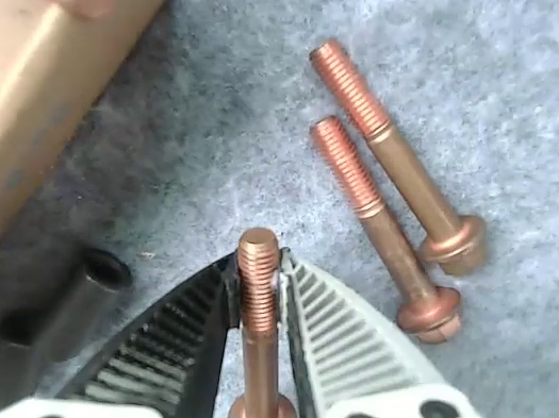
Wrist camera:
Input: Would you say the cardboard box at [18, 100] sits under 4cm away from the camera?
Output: no
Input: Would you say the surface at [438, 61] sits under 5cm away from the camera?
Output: no
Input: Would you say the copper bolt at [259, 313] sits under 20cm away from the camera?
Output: yes
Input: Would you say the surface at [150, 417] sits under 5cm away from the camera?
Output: no
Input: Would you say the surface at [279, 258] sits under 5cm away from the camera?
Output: no
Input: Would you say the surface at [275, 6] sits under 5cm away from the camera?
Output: no
